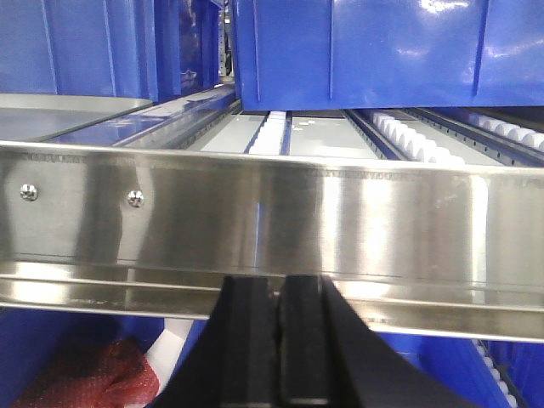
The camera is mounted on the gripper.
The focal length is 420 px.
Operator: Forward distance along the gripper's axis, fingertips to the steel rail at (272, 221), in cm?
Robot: Approximately 9.3 centimetres
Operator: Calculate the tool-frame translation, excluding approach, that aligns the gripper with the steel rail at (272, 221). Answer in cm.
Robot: Right by 0.1 centimetres, down by 2.1 centimetres
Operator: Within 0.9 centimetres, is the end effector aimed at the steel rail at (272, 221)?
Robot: No
